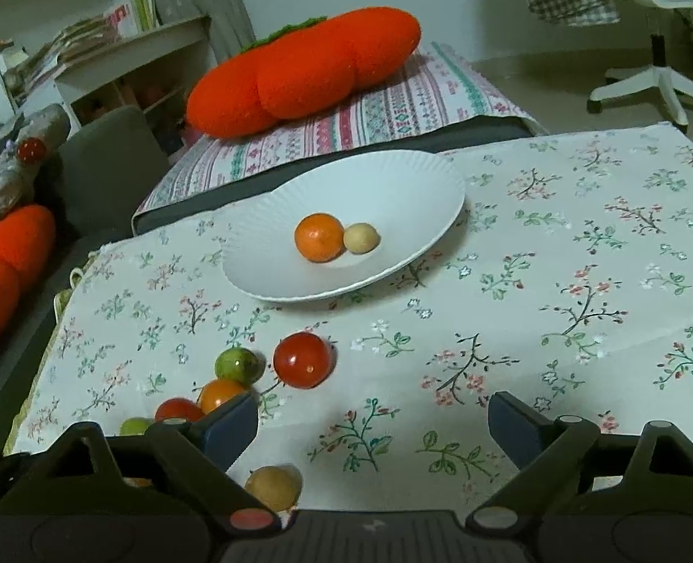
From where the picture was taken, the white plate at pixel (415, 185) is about 35.8 cm away.
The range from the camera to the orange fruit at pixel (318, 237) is 33.3 cm.
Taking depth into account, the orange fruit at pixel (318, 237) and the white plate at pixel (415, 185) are 10.0 cm apart.
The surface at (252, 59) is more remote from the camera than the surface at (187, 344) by 15.0 cm.
